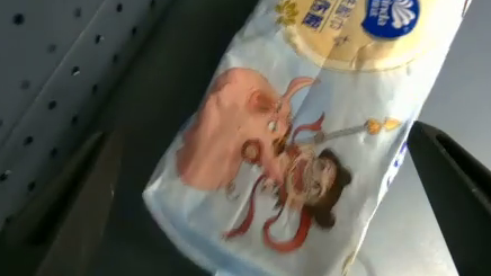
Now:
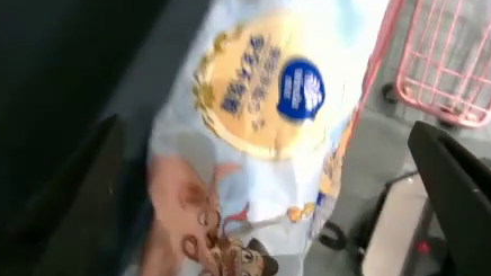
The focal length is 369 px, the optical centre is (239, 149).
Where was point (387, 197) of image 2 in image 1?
out of view
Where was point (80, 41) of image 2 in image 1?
hidden
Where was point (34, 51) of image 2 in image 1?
hidden
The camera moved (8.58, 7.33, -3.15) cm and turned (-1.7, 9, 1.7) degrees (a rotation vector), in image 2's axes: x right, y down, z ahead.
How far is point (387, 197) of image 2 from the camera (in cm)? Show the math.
Same point in image 1: out of view, so can't triangulate
Estimated depth ≈ 96.6 cm
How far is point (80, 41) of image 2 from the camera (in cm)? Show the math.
Same point in image 1: hidden, so can't triangulate
Estimated depth ≈ 26.4 cm
